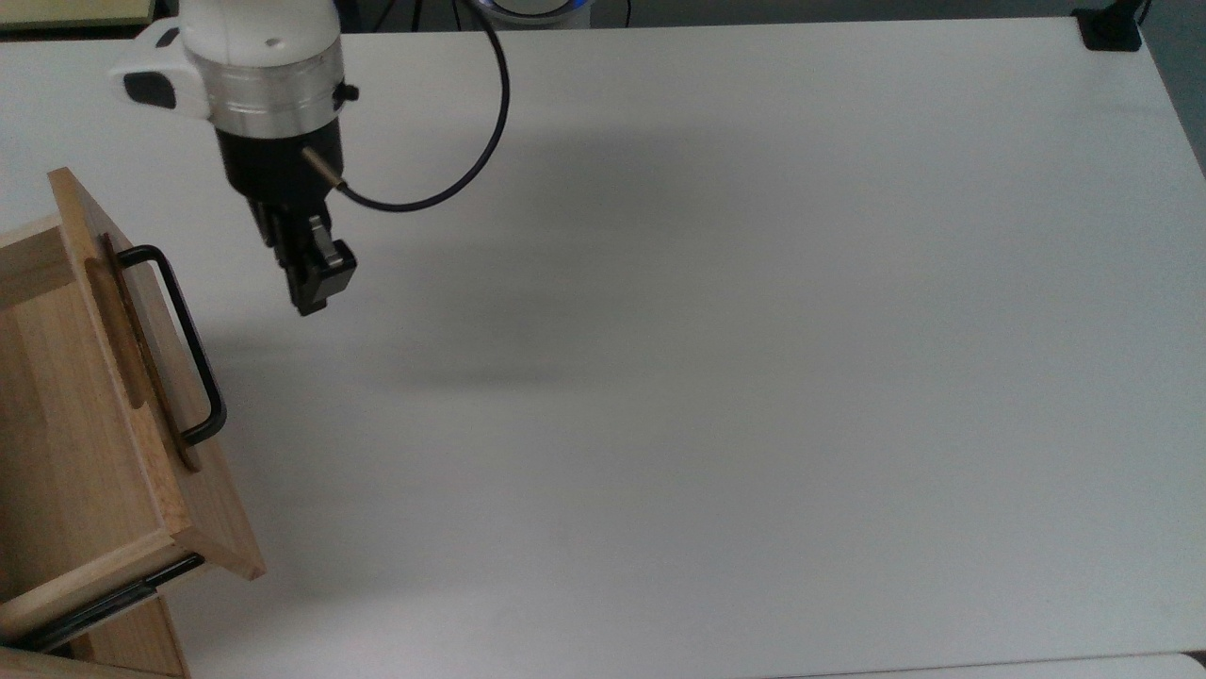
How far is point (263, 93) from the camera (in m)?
0.470
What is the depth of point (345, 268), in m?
0.567
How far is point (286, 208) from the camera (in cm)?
55.8
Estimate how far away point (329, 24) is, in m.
0.476
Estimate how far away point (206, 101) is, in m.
0.482
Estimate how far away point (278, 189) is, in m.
0.527
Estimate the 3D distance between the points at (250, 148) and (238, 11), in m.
0.091
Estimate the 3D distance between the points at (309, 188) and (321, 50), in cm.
9.3
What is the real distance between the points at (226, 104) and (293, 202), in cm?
7.8
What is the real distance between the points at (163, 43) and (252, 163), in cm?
7.9
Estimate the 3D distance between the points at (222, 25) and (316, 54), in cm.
5.0
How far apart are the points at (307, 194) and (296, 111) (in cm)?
6.6
